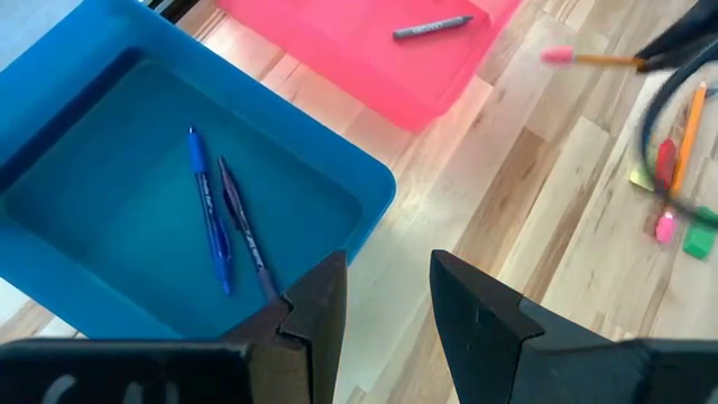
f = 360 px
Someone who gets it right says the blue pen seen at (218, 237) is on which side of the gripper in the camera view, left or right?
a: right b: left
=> b: left
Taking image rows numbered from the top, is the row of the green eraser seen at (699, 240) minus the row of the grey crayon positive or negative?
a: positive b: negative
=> a: positive
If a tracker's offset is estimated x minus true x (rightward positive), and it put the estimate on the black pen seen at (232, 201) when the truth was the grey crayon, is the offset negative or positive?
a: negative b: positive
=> a: negative
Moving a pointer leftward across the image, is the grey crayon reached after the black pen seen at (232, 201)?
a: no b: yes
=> a: no
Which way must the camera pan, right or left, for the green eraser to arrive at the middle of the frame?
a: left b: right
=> b: right
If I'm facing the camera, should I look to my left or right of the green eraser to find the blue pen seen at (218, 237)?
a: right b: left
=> a: right
